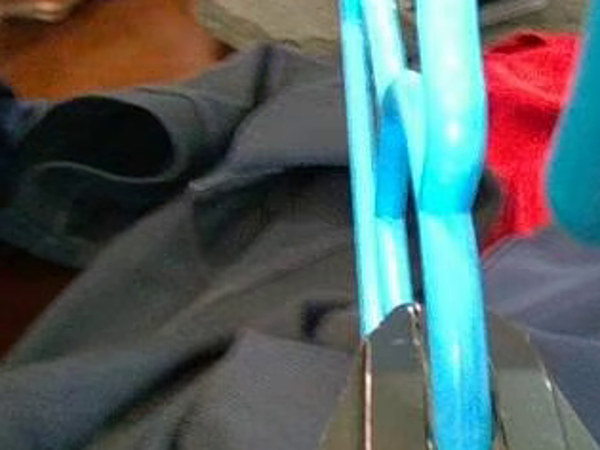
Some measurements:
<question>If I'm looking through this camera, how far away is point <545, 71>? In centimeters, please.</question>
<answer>36.9 centimeters</answer>
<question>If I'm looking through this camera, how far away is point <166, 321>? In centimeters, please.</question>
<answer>28.1 centimeters</answer>
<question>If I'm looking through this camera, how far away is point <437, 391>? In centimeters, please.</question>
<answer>7.8 centimeters</answer>
